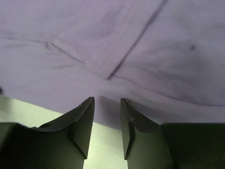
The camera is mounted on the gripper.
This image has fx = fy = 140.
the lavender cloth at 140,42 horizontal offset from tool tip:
Right: 3.3 centimeters.
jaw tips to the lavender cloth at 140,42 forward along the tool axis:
3.3 centimeters.
